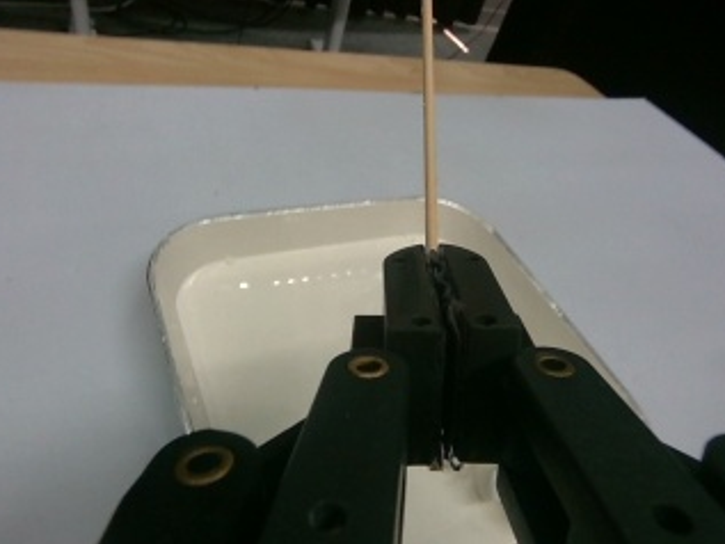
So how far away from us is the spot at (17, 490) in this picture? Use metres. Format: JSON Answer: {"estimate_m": 0.133}
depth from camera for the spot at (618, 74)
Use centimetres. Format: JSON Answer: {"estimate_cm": 90.8}
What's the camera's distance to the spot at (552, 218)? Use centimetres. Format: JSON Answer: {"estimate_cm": 28.9}
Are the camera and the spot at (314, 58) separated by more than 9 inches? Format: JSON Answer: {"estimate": true}
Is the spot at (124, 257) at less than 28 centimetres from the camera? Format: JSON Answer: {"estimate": true}
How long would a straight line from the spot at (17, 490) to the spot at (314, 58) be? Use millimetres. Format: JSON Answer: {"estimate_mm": 352}
